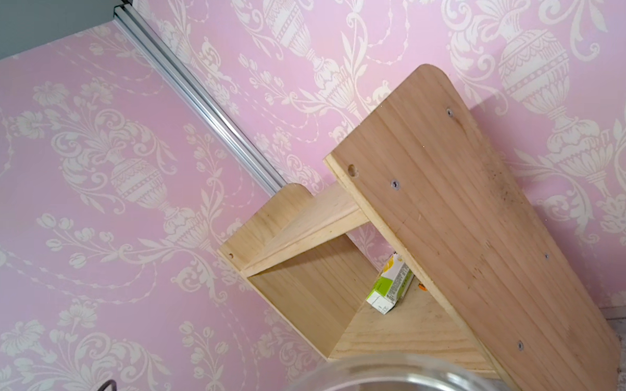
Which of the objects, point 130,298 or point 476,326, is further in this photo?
point 130,298

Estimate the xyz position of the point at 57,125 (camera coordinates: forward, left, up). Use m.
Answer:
(0.746, 0.441, 0.111)

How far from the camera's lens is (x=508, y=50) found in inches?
16.23

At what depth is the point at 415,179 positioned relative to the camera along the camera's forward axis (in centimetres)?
32.4

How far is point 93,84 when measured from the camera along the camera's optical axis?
79.6 cm

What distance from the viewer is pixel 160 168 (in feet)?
2.63

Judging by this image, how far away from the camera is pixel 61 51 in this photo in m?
0.79

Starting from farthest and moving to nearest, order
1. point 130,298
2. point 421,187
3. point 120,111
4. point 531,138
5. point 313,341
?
1. point 120,111
2. point 130,298
3. point 313,341
4. point 531,138
5. point 421,187

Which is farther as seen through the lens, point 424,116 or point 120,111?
point 120,111

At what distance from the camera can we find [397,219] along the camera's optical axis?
0.30 metres

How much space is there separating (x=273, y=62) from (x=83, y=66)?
37.8 cm

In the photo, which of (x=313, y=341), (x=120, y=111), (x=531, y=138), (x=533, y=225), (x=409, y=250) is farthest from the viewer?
(x=120, y=111)

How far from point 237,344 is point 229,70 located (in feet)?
1.71

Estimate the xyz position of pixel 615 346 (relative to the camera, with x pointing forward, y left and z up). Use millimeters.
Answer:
(418, -440, -204)

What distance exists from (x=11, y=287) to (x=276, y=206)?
414mm

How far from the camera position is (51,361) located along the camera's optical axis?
632 millimetres

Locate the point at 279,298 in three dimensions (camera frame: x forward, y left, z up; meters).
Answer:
(0.636, 0.053, -0.172)

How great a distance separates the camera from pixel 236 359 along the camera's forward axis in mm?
743

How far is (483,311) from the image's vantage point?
31.7 centimetres

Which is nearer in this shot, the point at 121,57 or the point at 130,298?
the point at 130,298

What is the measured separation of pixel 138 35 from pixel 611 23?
84.7 cm

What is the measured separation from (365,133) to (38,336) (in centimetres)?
62.7

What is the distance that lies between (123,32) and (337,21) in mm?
524
